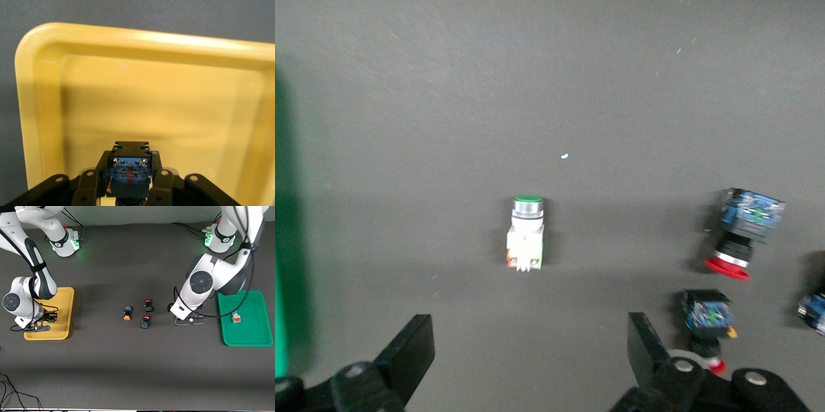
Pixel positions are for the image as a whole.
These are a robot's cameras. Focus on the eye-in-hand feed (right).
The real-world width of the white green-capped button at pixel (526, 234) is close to 3.0 cm.
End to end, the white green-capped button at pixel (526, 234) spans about 6.6 cm.
